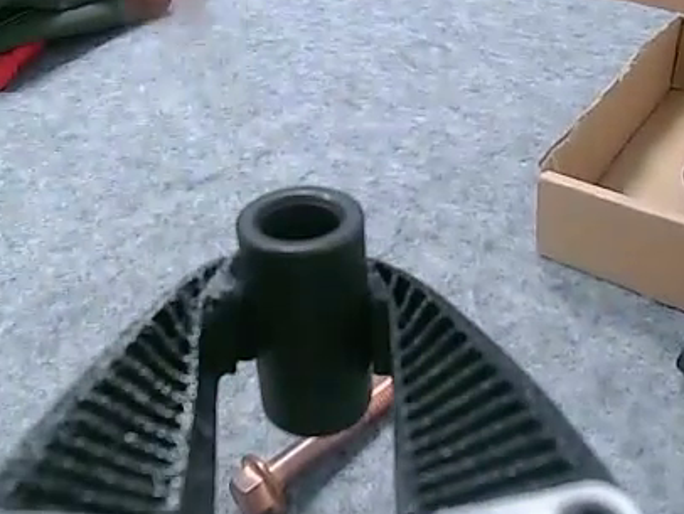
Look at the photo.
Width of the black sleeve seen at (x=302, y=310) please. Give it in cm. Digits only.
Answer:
2
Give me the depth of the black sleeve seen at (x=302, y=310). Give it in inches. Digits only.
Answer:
5
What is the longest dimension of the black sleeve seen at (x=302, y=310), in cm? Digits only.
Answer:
4
